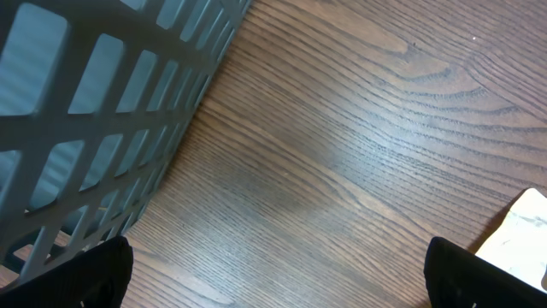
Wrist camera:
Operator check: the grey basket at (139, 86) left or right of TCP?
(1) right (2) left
(2)
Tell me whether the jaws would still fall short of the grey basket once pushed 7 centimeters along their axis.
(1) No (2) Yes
(1)
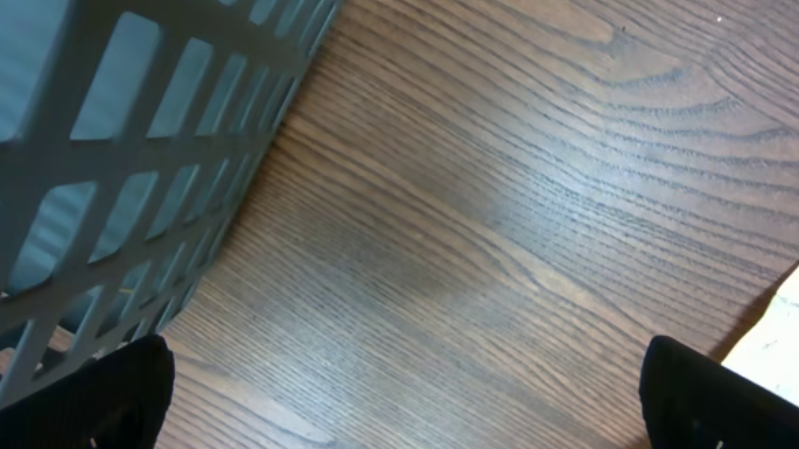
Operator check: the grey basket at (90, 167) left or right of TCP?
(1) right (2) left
(2)
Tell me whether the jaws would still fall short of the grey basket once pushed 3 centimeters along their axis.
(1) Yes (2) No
(2)
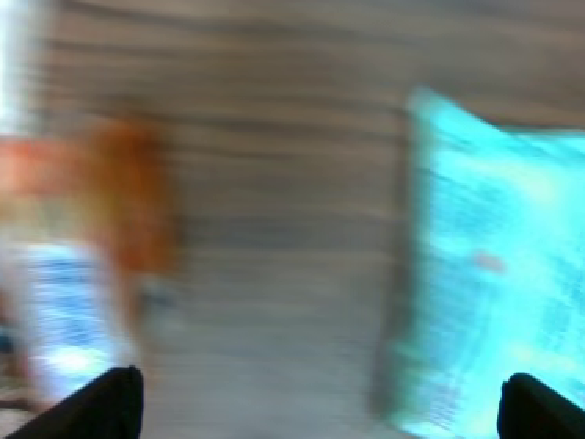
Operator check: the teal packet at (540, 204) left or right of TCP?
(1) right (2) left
(1)
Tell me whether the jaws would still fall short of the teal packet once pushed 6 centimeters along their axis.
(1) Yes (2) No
(1)
